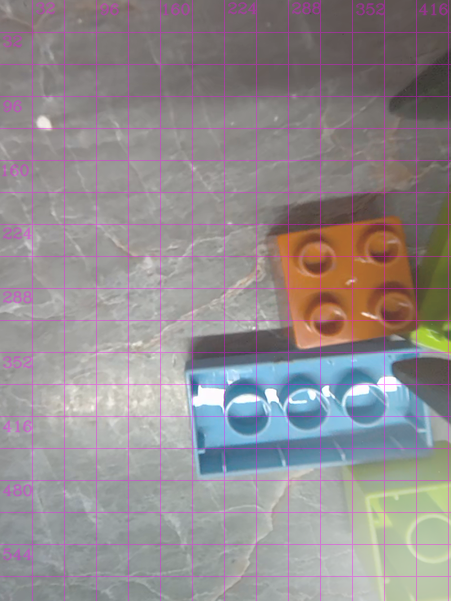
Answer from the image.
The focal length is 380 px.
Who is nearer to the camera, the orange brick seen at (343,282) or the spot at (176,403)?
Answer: orange brick seen at (343,282)
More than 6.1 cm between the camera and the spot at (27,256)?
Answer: yes
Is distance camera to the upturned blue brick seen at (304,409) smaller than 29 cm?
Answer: yes
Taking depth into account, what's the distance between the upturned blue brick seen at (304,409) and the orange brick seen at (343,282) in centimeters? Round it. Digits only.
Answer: 4
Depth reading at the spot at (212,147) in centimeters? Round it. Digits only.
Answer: 12
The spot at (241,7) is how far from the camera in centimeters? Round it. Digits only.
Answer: 11
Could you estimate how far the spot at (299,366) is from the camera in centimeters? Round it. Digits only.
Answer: 12
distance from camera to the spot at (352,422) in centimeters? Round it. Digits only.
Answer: 12
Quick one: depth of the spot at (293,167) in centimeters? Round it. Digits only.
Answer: 12
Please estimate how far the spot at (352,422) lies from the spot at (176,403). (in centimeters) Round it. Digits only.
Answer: 5
